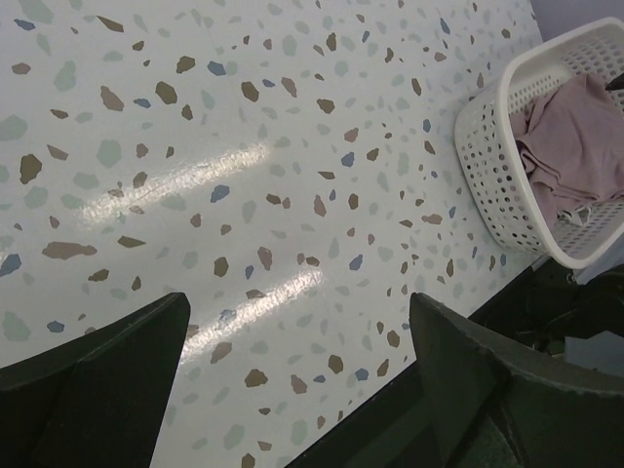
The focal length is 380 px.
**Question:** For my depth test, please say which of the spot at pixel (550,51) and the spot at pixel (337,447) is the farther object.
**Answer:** The spot at pixel (550,51)

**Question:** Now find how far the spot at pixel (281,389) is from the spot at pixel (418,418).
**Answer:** 16.1 cm

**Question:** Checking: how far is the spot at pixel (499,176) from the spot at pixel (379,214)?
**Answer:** 13.5 cm

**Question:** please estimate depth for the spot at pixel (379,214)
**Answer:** 39.3 cm

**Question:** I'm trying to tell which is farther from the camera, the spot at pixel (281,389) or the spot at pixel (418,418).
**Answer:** The spot at pixel (418,418)

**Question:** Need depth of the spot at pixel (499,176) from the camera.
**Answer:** 40.0 cm

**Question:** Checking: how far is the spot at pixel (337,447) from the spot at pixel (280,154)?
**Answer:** 27.1 cm

